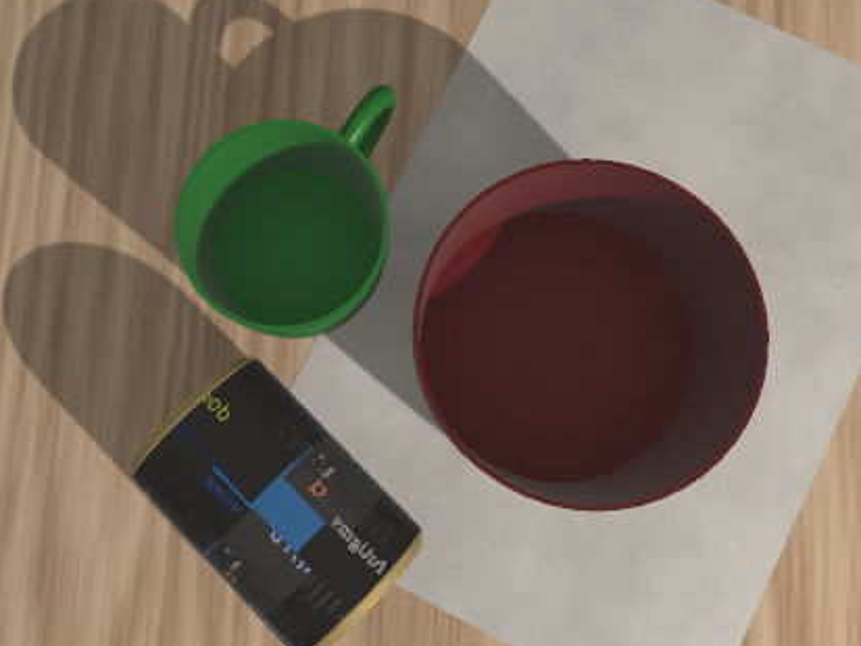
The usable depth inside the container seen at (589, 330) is 0.08 meters.
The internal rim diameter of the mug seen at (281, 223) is 0.08 meters.
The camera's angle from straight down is 5°.
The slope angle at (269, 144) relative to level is 89°.
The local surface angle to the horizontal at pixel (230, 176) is 88°.
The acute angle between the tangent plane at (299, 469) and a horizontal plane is 33°.
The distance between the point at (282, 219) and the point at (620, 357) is 0.17 meters.
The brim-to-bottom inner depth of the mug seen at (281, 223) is 0.07 meters.
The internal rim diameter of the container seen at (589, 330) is 0.13 meters.
